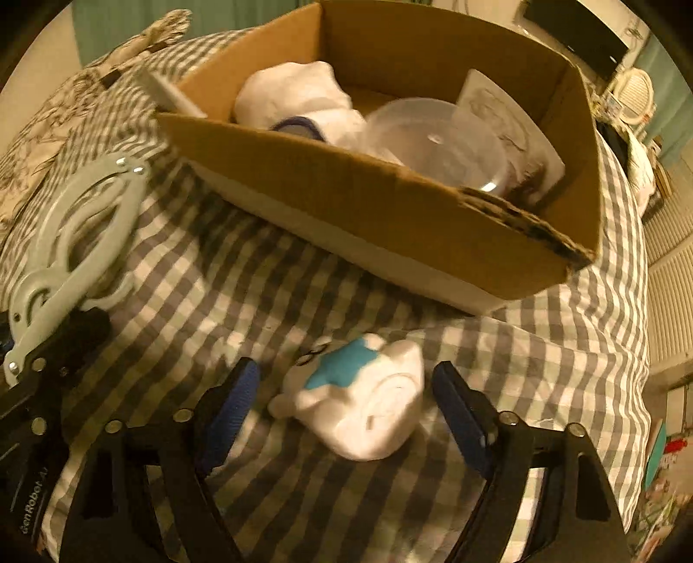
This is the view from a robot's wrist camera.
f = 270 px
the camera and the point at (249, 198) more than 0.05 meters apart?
yes
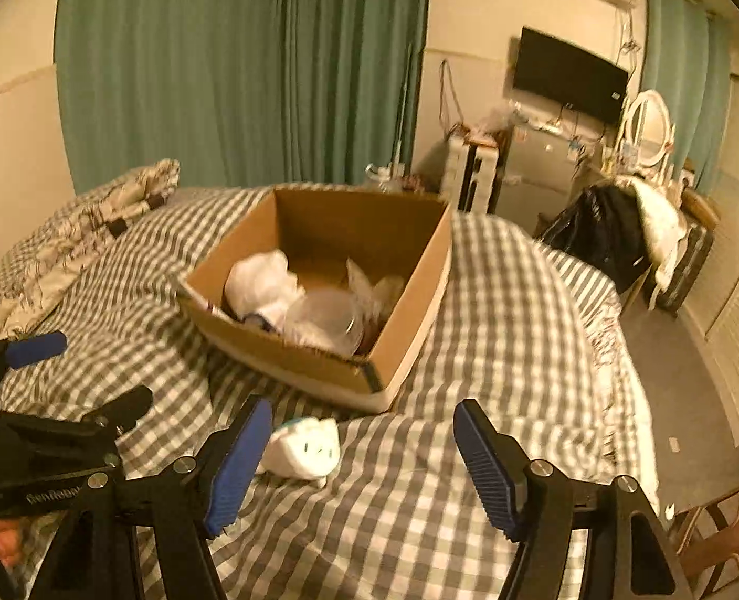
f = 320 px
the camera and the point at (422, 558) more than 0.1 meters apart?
yes
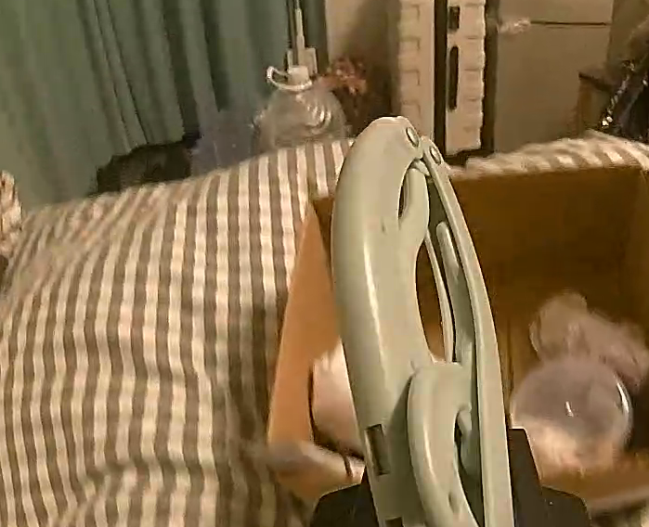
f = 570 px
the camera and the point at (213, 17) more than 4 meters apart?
no
